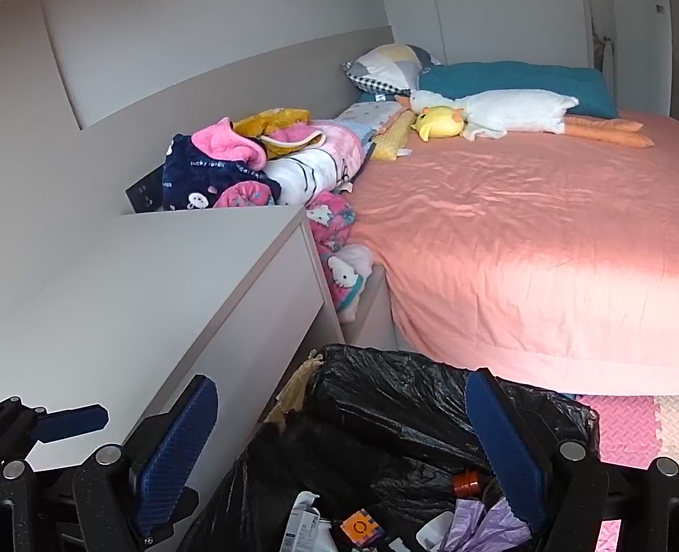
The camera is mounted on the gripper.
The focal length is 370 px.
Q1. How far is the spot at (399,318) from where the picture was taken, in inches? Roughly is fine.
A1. 38 inches

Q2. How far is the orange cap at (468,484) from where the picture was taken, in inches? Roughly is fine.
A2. 16 inches

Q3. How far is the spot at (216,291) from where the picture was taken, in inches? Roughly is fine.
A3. 16 inches

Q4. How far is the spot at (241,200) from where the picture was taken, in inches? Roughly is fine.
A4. 27 inches

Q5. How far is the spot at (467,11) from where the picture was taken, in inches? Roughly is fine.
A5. 84 inches

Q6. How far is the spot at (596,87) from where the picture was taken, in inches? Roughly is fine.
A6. 52 inches

